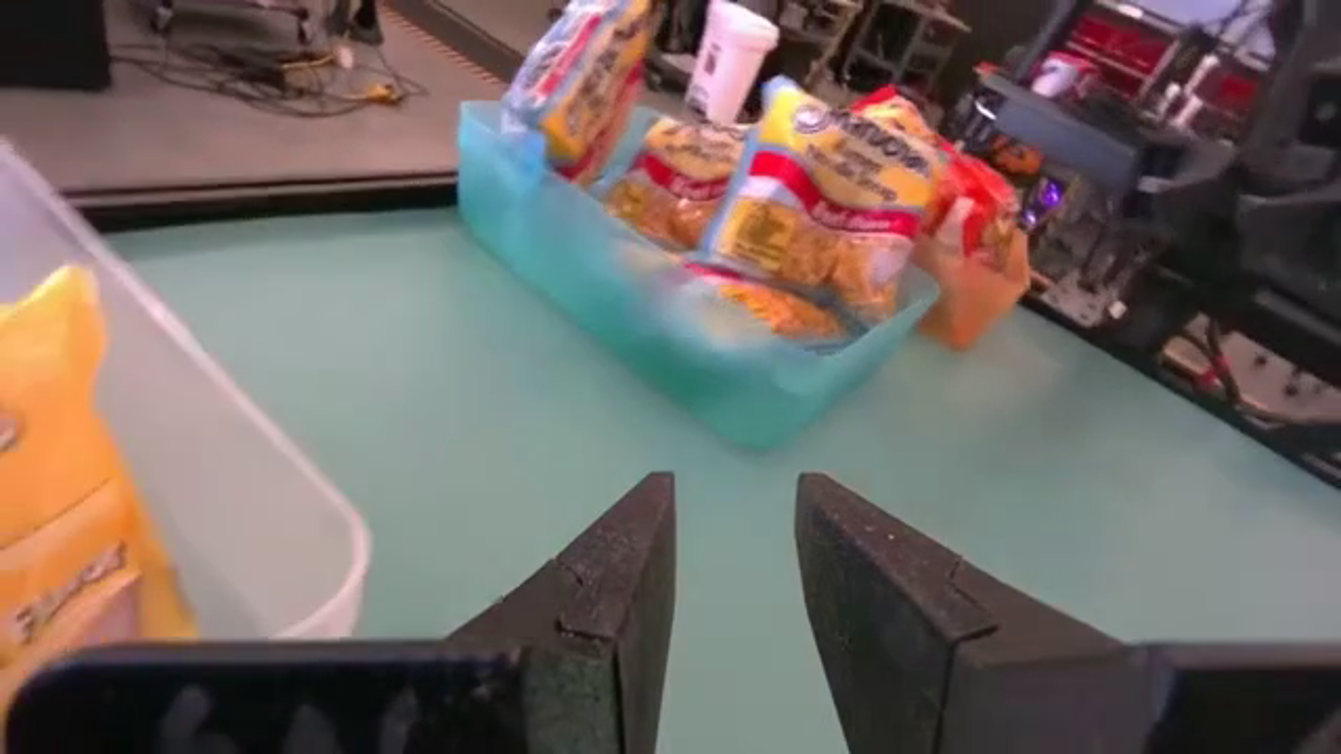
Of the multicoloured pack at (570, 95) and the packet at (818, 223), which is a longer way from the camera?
The packet.
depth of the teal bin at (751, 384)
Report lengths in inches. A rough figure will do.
13in.
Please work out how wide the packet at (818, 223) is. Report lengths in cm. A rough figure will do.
11cm.
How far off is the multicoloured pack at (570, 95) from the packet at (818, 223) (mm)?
153mm.
